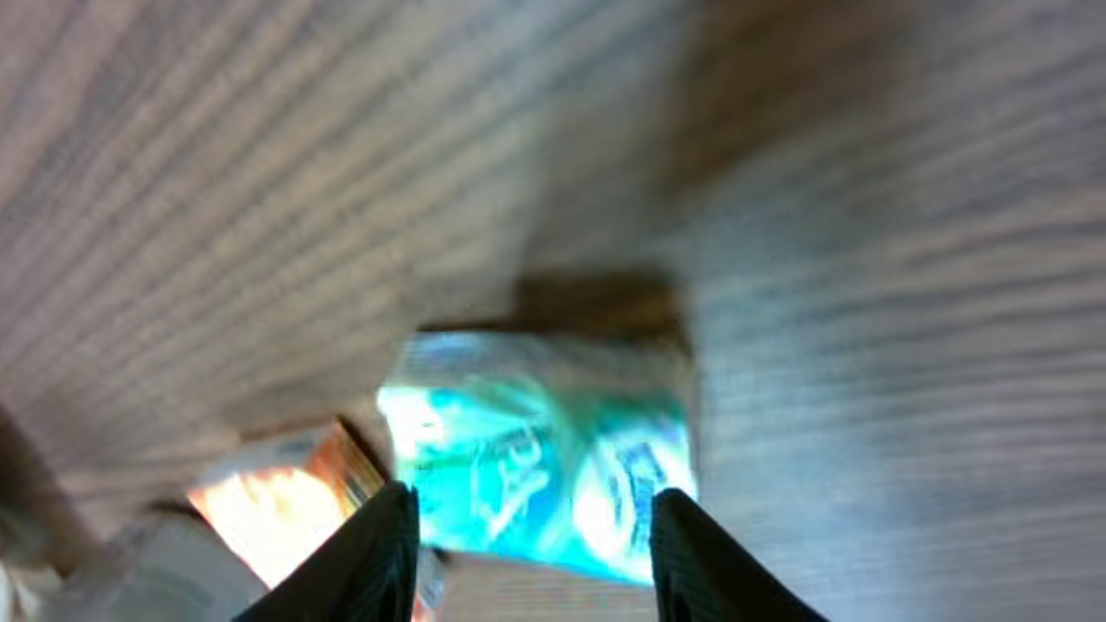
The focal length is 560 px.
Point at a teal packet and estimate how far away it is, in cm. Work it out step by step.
Pixel: (540, 420)
Opposite edges: (393, 437), (692, 470)
Size in pixels = sqrt((692 - 393)^2 + (470 - 437)^2) = 301 px
Real size: about 7.1 cm
Depth = focal length * real size / size in pixels = 560 * 7.1 / 301 = 13.2 cm
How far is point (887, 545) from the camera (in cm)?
14.8
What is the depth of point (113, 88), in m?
0.134
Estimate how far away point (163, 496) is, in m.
0.227
